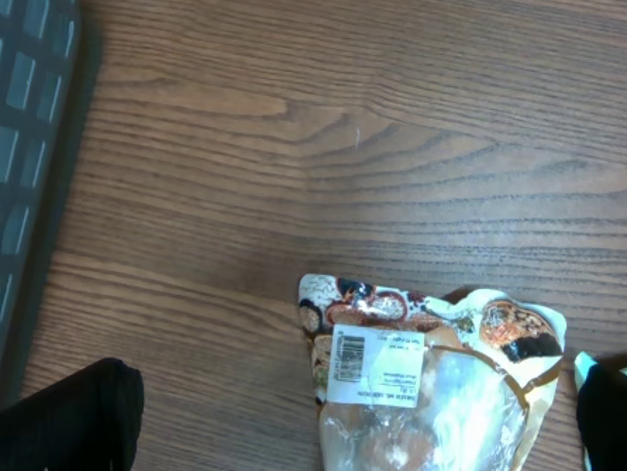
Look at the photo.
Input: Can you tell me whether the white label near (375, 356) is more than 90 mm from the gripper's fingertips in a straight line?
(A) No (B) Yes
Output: (B)
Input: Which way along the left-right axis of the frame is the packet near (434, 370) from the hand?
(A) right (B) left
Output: (A)
